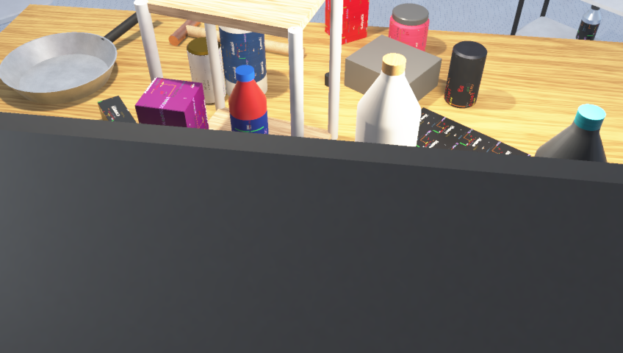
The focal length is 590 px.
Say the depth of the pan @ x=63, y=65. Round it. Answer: Roughly 1.3 m from the viewpoint.
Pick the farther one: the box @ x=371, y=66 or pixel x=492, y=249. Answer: Farther: the box @ x=371, y=66
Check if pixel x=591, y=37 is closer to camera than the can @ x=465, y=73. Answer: no
